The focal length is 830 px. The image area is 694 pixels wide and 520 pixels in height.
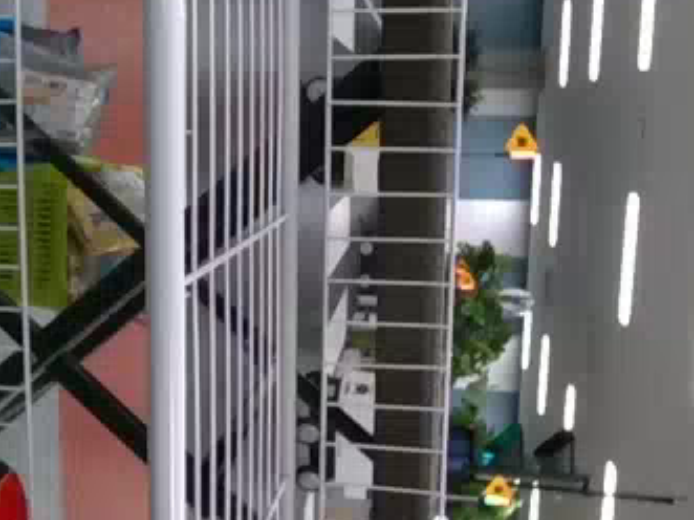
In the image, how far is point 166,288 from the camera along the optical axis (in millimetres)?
241

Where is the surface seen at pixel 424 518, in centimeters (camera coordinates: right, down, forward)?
(4.7, 16.1, 52.5)

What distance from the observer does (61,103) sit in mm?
1266

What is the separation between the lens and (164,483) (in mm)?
252

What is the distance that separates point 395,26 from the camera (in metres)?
0.474

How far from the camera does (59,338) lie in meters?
0.686

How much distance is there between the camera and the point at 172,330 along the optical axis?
0.802ft

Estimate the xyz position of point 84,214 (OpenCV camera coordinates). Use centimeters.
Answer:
(-40.4, -6.9, 123.6)

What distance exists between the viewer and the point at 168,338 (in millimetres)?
244

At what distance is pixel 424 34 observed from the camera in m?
0.471

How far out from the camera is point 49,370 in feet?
2.308
